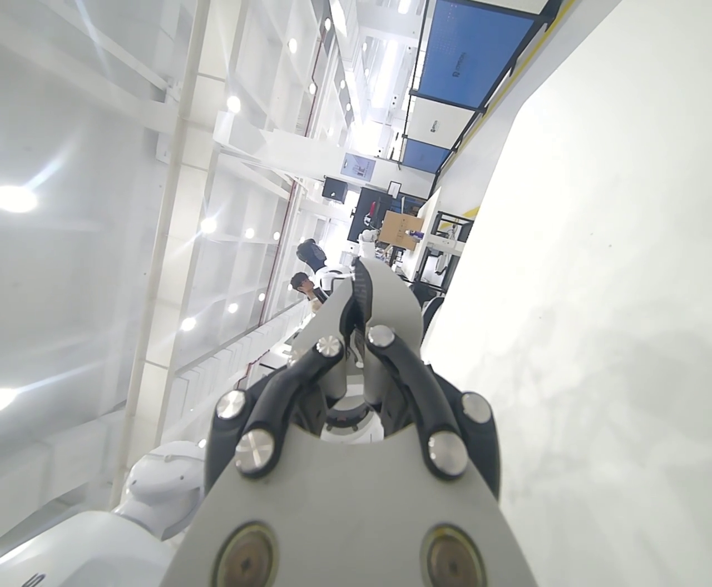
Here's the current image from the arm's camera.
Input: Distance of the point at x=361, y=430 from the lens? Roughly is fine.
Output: 0.26 m
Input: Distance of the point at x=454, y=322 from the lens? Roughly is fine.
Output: 0.53 m
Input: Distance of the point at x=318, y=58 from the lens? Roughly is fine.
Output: 4.31 m
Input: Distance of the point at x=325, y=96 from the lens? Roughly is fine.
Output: 4.65 m
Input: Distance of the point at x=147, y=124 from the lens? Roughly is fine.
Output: 2.60 m
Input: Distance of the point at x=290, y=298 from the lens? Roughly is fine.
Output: 5.72 m
